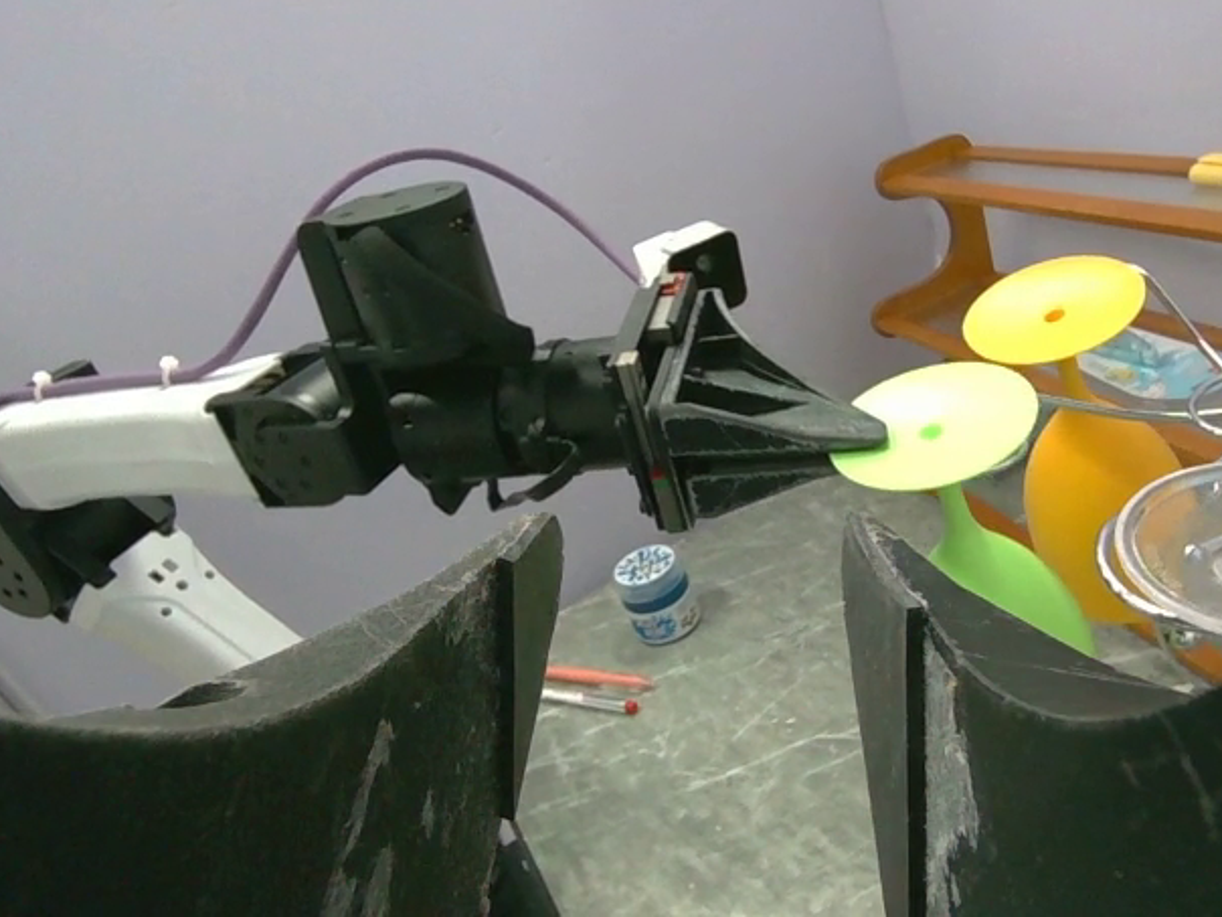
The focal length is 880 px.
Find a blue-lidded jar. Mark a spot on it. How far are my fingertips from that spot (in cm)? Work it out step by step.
Where the fingertips would meet: at (700, 537), depth ~ 14.9 cm
Blue-lidded jar: at (656, 594), depth ~ 79.0 cm
Forward = object depth - fingertip depth = 79.0 - 14.9 = 64.1 cm
Right of the fingertips ~ -6.4 cm
Down from the fingertips ~ 13.1 cm
Total distance = sqrt(forward**2 + right**2 + down**2) = sqrt(64.1**2 + (-6.4)**2 + 13.1**2) = 65.7 cm
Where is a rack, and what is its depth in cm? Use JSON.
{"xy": [1085, 187], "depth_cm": 66.7}
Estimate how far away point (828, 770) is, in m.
0.625
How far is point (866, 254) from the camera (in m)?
1.026
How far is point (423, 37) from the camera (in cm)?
73.7
